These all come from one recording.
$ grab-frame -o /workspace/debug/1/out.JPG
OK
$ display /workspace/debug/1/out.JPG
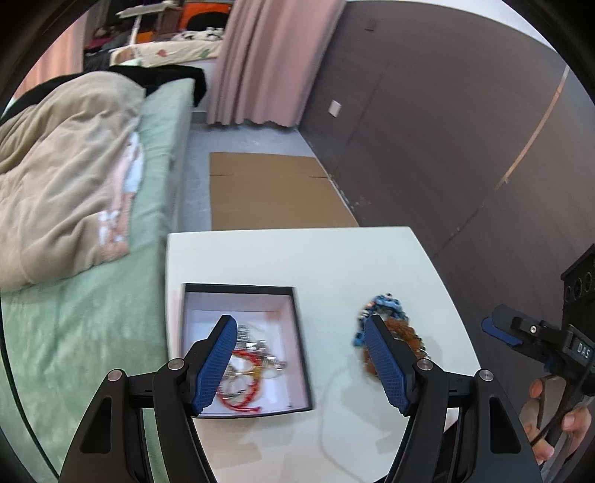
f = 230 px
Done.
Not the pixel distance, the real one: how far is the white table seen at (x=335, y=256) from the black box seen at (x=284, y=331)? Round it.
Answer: Roughly 6 inches.
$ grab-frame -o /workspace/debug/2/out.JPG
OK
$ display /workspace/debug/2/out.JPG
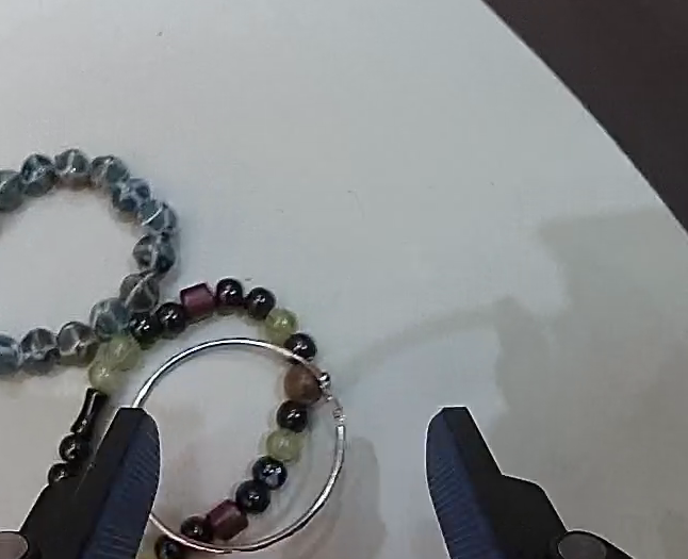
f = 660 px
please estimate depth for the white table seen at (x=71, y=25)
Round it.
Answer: Roughly 7 inches.
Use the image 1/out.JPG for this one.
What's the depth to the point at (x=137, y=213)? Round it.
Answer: Roughly 11 inches.
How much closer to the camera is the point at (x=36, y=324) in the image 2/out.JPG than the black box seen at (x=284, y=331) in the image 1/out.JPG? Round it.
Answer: 3 inches.
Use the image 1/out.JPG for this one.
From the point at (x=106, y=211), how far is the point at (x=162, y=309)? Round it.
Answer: Roughly 6 inches.
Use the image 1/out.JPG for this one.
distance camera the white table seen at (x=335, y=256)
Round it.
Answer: Roughly 13 inches.
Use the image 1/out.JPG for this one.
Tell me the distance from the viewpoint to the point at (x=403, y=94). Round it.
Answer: Roughly 28 inches.
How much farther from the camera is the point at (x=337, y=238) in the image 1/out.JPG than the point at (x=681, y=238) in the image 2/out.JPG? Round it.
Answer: 6 inches.
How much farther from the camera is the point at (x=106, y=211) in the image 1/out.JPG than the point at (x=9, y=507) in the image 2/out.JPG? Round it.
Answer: 4 inches.
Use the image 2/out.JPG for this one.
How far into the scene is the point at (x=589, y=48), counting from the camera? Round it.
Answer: Roughly 22 inches.
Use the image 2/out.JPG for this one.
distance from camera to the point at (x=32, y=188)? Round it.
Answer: Roughly 6 inches.
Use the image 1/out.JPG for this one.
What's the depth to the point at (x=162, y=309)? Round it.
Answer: Roughly 9 inches.
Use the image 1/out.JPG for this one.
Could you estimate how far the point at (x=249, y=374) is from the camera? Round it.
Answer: Roughly 8 inches.
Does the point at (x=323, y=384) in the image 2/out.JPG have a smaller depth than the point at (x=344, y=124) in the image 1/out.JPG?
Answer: Yes.
